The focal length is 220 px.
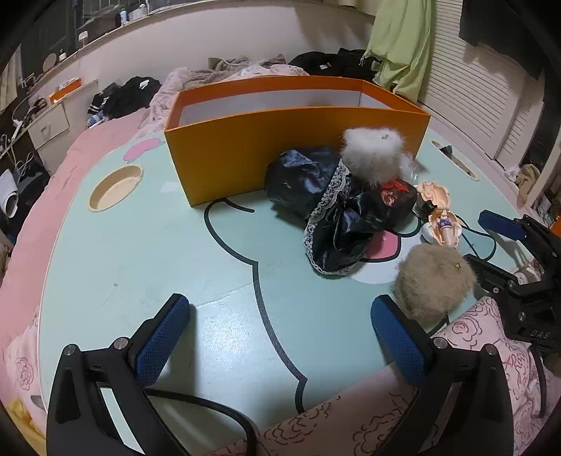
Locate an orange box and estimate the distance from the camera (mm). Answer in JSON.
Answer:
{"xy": [298, 140], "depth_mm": 138}

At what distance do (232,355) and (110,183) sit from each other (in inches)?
9.30

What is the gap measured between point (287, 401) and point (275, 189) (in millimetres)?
121

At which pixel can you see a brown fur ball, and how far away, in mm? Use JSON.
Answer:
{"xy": [433, 280], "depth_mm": 91}

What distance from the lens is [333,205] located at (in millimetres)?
120

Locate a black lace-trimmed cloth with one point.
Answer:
[333,218]

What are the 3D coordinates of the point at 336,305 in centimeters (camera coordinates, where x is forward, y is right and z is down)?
(11.5, 3.3, 4.0)

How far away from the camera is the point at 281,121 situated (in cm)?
12.3

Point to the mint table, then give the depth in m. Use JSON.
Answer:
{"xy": [140, 245], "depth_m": 0.137}

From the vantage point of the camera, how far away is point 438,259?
9.9 cm

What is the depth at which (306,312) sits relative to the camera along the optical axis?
112 mm

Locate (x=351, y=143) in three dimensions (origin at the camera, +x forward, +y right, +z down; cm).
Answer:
(12.8, 4.8, -5.9)

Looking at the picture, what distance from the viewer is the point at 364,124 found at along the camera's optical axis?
0.458 ft

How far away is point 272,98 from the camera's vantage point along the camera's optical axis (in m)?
0.218

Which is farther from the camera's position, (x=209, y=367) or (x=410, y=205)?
(x=410, y=205)

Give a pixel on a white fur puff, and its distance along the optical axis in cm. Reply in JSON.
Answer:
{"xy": [371, 158], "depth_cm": 12.2}

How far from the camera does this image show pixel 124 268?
0.125 meters

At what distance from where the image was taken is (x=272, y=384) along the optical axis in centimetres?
8.7

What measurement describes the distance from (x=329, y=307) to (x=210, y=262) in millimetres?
76

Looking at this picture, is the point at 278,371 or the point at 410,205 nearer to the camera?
the point at 278,371

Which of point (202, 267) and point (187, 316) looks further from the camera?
point (202, 267)

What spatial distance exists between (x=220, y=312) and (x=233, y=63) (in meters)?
1.246
